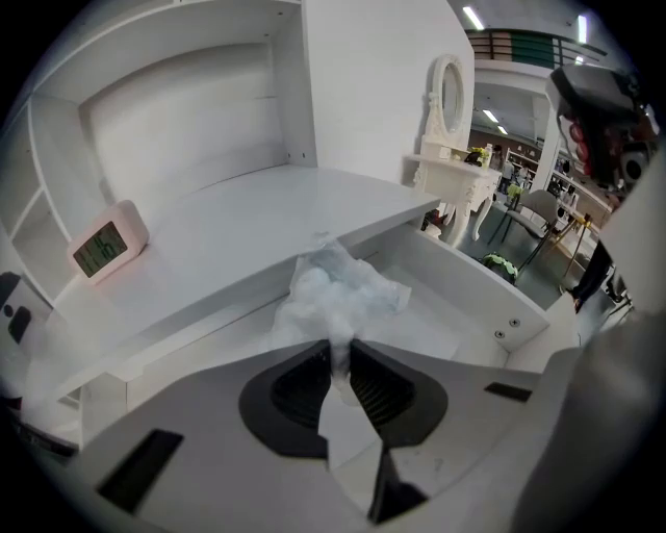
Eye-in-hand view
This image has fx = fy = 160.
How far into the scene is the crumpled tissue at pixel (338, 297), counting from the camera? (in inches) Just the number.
4.5
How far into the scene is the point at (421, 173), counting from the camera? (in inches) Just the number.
32.6
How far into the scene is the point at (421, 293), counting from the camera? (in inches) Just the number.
8.8
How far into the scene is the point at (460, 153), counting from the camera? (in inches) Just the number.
35.7
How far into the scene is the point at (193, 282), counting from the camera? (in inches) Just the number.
3.5
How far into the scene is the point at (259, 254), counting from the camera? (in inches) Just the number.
4.3
